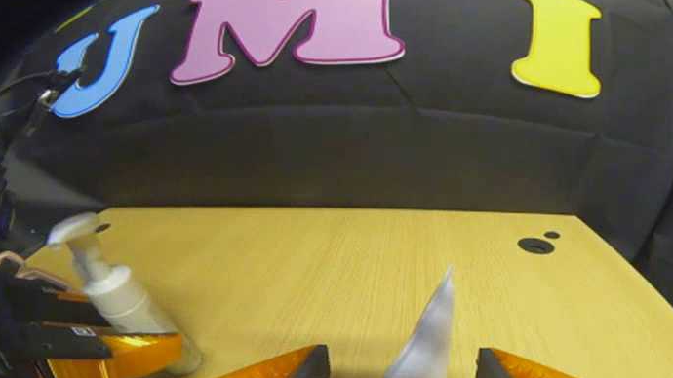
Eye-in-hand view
distance camera to the black cloth wall at (400, 155)	48 centimetres
the surface at (218, 301) depth value	29 centimetres
the surface at (316, 207) distance to camera	56 centimetres
range to the surface at (350, 375)	18 centimetres
distance between the black cloth wall at (400, 155) and the surface at (350, 375)	38 centimetres
nearer of the surface at (452, 186) and the surface at (522, 292)	the surface at (522, 292)
camera proximity the surface at (354, 311) vs the surface at (393, 51)	the surface at (354, 311)
